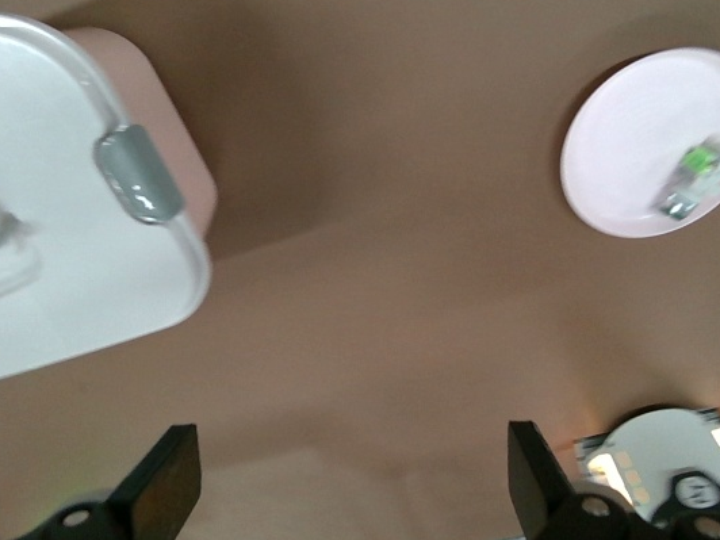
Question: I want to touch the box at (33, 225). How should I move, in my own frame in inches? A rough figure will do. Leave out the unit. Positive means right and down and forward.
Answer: (-9, -2, 8)

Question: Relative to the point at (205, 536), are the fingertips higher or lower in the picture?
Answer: higher

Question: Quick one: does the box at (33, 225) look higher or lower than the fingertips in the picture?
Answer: higher

